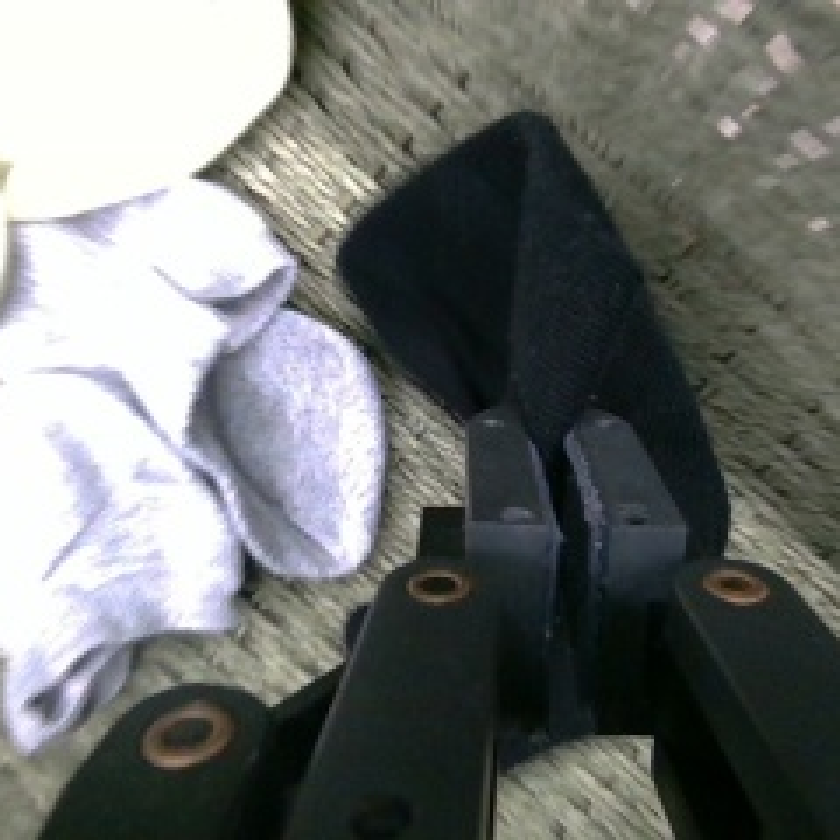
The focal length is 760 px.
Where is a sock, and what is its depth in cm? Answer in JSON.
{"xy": [180, 414], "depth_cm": 14.8}
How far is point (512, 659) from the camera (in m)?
0.08
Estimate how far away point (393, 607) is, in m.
0.07
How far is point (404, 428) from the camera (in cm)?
19.7
